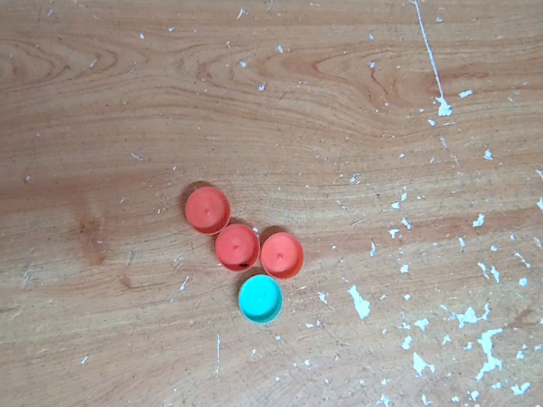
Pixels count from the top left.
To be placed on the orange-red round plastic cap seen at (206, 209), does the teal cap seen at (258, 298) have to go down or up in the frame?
up

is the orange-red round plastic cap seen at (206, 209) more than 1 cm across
Yes

